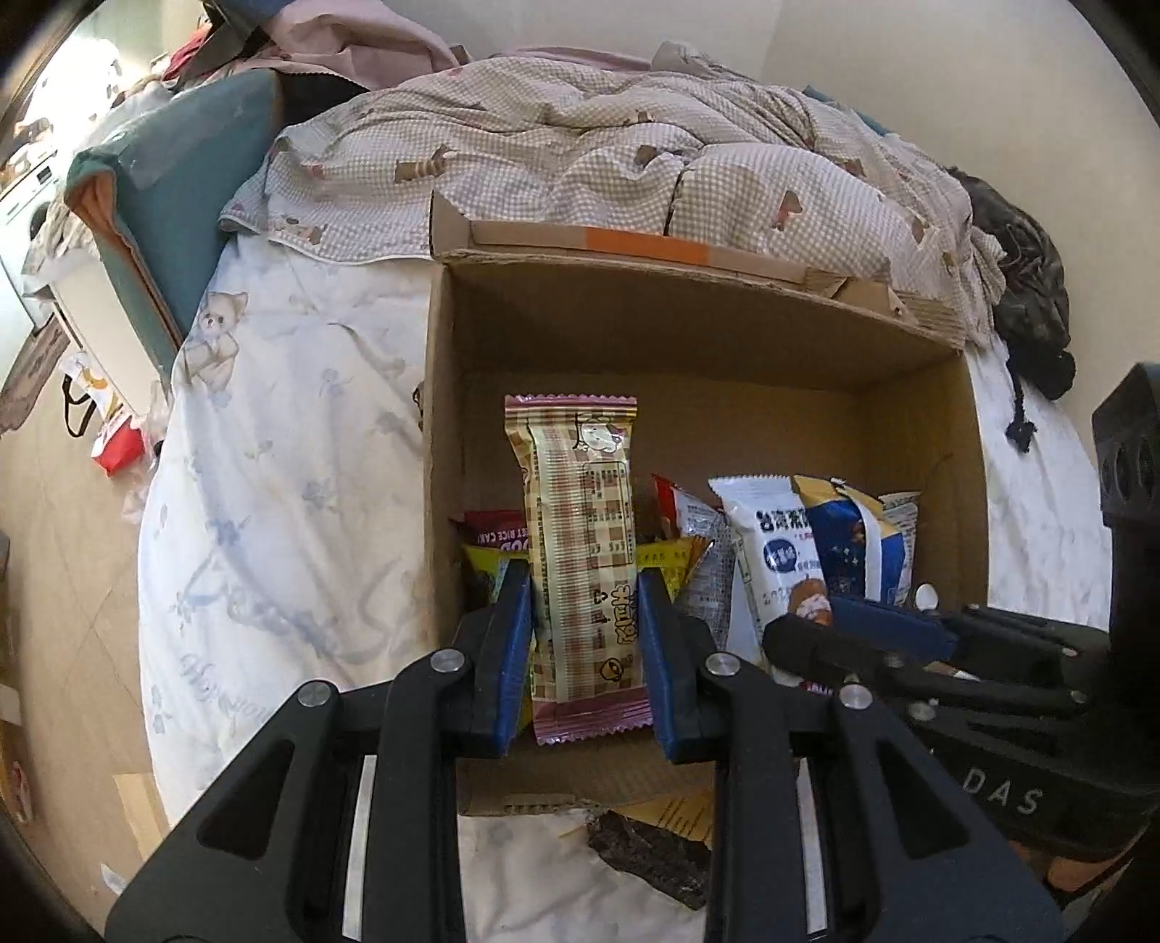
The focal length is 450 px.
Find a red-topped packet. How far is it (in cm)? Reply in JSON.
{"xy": [570, 443], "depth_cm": 11.9}
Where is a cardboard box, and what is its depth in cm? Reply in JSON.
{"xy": [751, 365], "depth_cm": 23.1}
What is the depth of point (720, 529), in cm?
20.4
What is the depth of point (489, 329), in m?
0.178
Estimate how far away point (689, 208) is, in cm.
37.4
